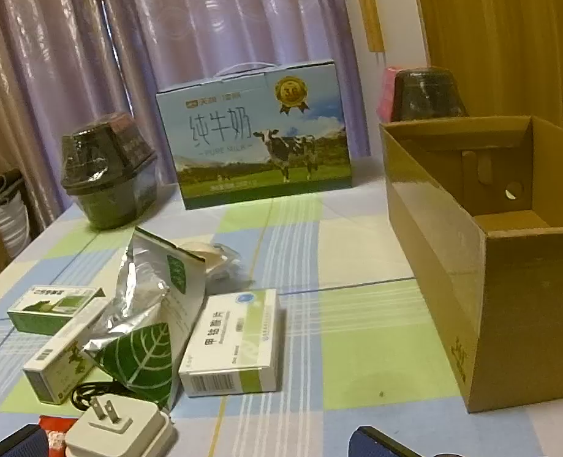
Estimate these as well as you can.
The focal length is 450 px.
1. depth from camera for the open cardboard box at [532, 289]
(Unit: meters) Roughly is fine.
Roughly 0.24 m.
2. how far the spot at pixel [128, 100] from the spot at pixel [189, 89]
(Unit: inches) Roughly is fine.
Roughly 41 in.
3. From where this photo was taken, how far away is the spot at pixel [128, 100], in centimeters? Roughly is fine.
Roughly 158 cm.
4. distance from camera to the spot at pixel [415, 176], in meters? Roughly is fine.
Roughly 0.38 m.
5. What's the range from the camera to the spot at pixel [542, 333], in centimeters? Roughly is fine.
Roughly 25 cm.
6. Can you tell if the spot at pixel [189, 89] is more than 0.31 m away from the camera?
Yep.
